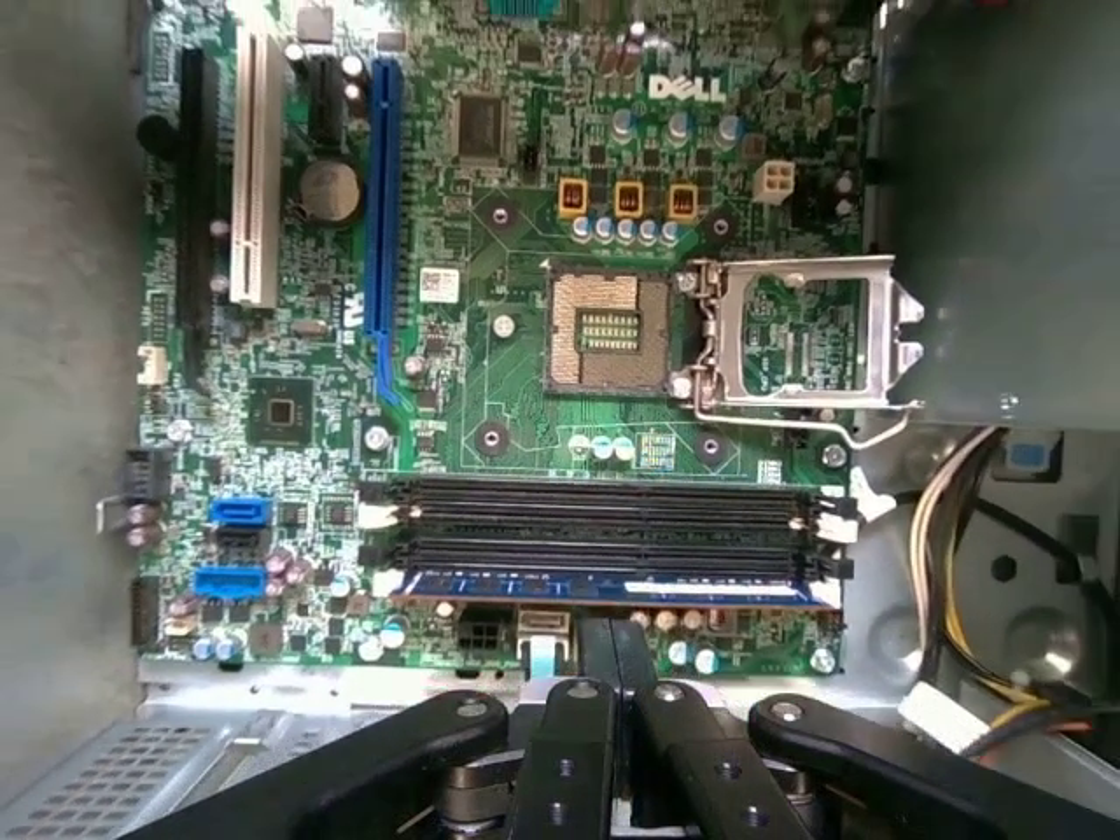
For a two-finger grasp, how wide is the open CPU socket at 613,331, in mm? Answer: Best guess: 40 mm.
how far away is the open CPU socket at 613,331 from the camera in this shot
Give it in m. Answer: Close to 0.234 m.
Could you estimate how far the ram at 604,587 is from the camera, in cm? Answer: About 22.0 cm from the camera.
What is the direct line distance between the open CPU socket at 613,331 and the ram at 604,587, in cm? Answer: They're about 8.4 cm apart.
